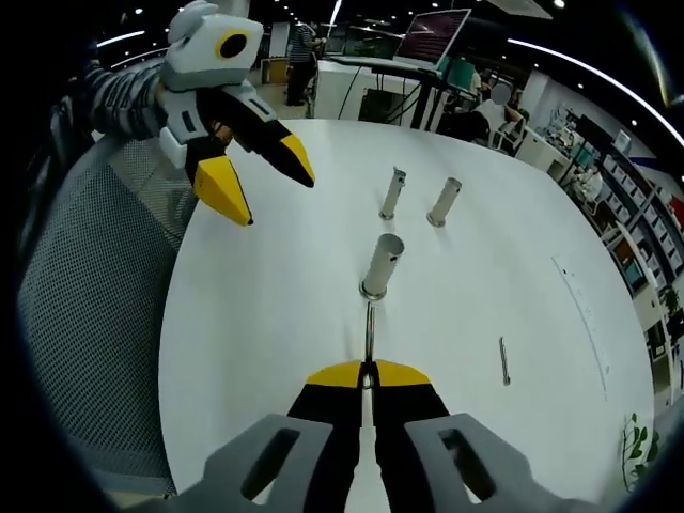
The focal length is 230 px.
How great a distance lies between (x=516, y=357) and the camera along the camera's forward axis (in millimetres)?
183

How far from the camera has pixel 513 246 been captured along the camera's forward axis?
0.293m

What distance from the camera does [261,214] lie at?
24.6cm

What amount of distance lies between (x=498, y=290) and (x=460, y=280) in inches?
2.29

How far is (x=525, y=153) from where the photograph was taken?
2.335 meters

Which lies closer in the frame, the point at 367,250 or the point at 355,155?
the point at 367,250

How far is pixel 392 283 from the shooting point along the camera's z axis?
0.712ft

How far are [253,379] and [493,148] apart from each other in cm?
271.5

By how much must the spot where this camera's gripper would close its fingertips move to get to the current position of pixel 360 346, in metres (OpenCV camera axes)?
(0.000, 0.008, 0.049)

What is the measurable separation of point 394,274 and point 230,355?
0.170 meters

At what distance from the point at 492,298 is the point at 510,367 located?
0.273ft

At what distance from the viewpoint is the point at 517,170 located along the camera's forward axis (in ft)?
1.809

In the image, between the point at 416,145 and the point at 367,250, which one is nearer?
the point at 367,250

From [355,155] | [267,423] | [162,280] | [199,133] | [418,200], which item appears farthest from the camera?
[355,155]

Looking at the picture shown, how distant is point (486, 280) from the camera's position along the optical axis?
24.1 centimetres

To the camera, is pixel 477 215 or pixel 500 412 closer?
pixel 500 412

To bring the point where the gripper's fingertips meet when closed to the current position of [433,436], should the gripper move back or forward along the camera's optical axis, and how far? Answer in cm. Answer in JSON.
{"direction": "back", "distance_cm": 8.0}

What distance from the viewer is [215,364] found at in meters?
0.142

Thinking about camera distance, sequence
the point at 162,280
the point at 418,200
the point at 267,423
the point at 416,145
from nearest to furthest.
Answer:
the point at 267,423, the point at 162,280, the point at 418,200, the point at 416,145

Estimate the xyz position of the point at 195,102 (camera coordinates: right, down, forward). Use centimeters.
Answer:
(-12.1, -12.0, 10.4)

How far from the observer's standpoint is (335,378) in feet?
0.291

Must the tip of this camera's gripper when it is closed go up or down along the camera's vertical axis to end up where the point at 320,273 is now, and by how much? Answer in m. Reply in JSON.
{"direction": "up", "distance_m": 0.051}

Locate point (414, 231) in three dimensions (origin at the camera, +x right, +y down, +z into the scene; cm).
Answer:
(7.1, -3.6, 26.8)

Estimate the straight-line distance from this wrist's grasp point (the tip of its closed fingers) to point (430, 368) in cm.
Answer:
8.0

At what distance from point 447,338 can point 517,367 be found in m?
0.098

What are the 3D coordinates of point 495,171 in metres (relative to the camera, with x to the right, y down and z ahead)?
(0.362, -0.233, 0.473)

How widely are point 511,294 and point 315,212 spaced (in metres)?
0.264
